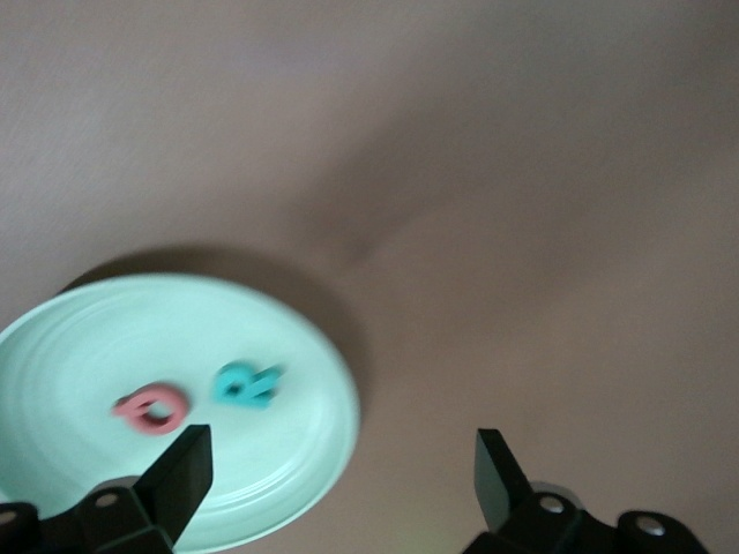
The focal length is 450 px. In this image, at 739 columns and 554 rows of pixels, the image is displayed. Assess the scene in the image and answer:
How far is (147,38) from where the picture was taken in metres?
0.188

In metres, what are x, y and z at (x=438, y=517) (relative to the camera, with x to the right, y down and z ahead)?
(0.052, 0.190, 0.359)

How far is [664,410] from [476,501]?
16.8 centimetres

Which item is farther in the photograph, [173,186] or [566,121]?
[566,121]

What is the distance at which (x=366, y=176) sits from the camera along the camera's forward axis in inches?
9.08

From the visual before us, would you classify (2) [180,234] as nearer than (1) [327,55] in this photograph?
No

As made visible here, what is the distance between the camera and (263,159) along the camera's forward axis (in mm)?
217

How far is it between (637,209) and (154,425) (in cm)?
31.5

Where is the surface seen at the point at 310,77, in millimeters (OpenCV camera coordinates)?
(-29, -94, 206)

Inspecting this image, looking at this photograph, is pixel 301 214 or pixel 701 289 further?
pixel 701 289

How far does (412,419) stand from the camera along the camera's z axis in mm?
308

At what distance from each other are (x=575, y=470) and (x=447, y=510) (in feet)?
0.366

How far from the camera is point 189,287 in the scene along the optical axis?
227 mm

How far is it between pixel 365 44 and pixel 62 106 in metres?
0.136

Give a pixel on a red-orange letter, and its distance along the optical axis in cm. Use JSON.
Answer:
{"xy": [151, 409], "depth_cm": 25.7}

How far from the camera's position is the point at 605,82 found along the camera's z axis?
0.234m

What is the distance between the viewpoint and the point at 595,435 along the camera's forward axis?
0.353m

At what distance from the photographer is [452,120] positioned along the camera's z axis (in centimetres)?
22.7
